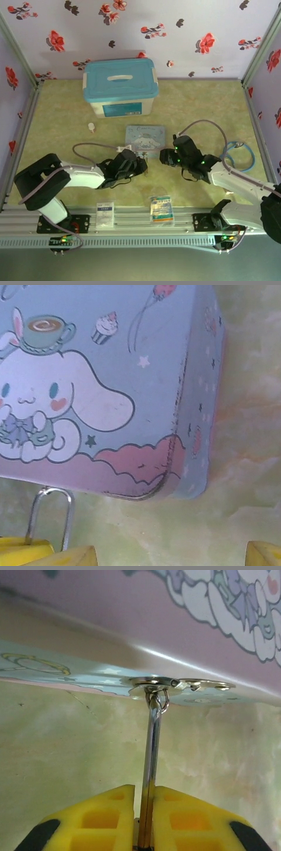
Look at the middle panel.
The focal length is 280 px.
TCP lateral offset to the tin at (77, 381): 4.4 centimeters to the left.
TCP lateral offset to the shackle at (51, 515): 8.9 centimeters to the left.
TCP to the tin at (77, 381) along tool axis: 6.5 centimeters.
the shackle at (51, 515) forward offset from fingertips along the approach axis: 10.4 centimeters.
